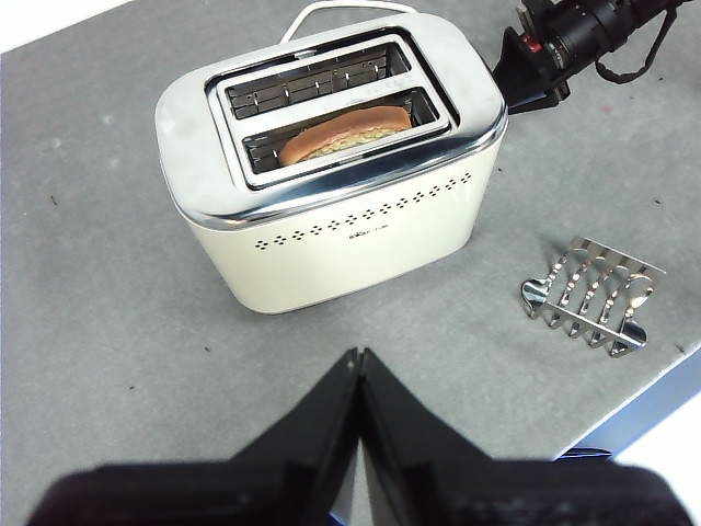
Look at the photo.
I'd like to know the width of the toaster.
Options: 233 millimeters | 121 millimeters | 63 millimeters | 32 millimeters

233 millimeters

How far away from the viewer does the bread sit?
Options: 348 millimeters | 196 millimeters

348 millimeters

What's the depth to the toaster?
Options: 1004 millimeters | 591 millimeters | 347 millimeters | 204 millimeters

347 millimeters

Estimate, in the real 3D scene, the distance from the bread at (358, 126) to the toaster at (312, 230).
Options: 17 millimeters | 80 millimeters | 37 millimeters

80 millimeters

